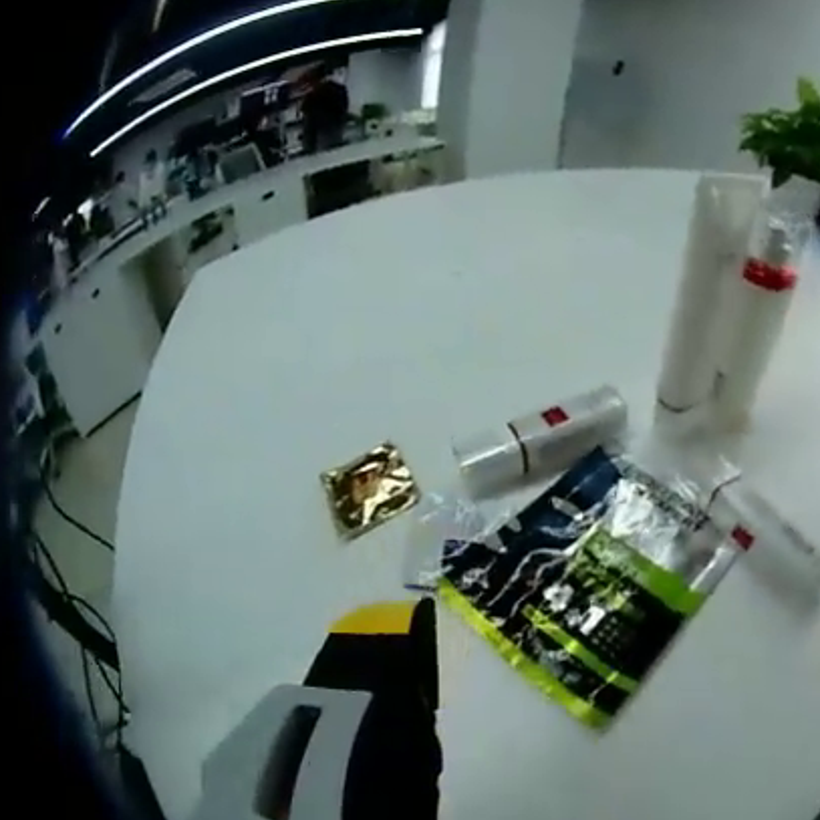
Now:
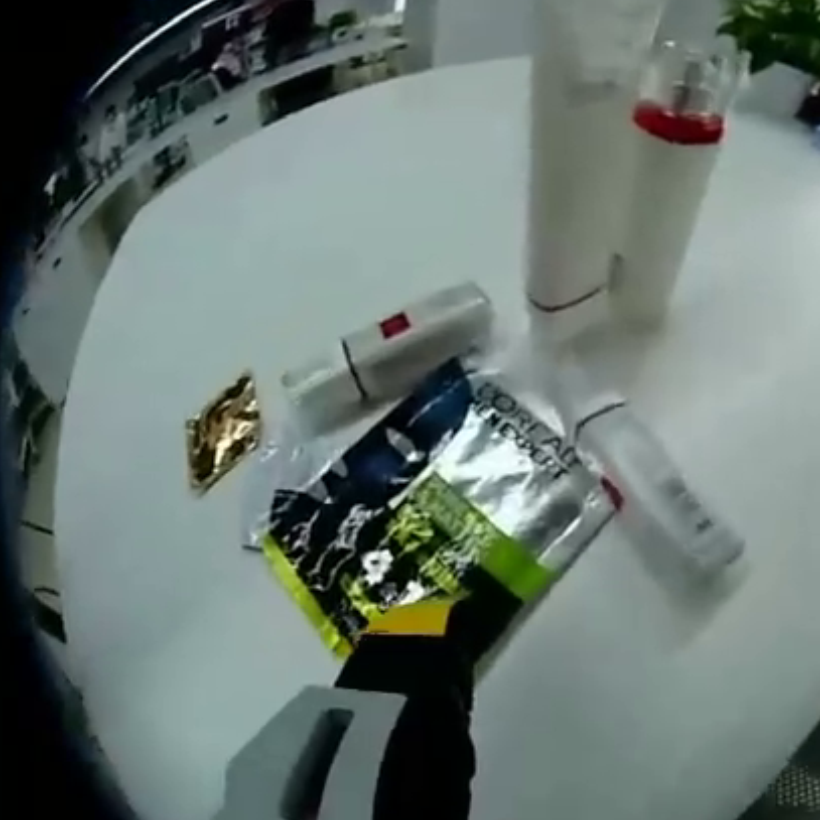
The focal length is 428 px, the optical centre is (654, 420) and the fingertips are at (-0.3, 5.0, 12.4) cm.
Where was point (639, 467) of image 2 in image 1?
[762, 518]
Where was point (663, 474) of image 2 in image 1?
[780, 520]
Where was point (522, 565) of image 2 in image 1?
[680, 590]
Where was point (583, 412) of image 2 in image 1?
[716, 482]
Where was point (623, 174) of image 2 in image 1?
[731, 314]
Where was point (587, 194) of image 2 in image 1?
[713, 329]
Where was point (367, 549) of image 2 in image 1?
[547, 585]
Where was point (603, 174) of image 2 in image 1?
[723, 315]
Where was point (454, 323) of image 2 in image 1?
[602, 418]
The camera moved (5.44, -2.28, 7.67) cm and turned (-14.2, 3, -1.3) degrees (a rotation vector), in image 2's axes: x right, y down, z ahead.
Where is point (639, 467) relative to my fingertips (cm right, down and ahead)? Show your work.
In image 1: (762, 518)
Lens distortion: small
Corrected for the turn = (762, 518) rotated by (14.2, -3, 1.3) degrees = (735, 412)
Parallax in x = 735 − 639 = 96 px
Pixels from centre = 735 − 654 = 81 px
Depth = (focal length × move right − pixels from centre × move ahead) / parallax = (428 × 5.44 − 81 × 7.67) / 96 = (2328.32 − 621.27) / 96 = 1707.05 / 96 = 17.8 cm
Right of the camera = (x − centre x) × depth / focal length = (639 − 654) × 17.8 / 428 = -0.6 cm
Down from the camera = (y − centre y) × depth / focal length = (467 − 420) × 17.8 / 428 = 2.0 cm
Offset = (right, down, depth) − fingertips = (-0.6, 2.0, 17.8) − (-0.3, 5.0, 12.4) = (-0.3, -3.0, 5.4) cm
Between the fingers? no
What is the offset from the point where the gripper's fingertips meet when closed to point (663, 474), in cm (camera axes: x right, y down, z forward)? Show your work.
In image 1: (780, 520)
Lens distortion: too large to triangulate
Depth ≈ 16.9 cm
Right of the camera = (x − centre x) × depth / focal length = (663 − 654) × 16.9 / 428 = 0.4 cm
Down from the camera = (y − centre y) × depth / focal length = (474 − 420) × 16.9 / 428 = 2.1 cm
Offset = (right, down, depth) − fingertips = (0.4, 2.1, 16.9) − (-0.3, 5.0, 12.4) = (0.7, -2.9, 4.5) cm
Between the fingers? no
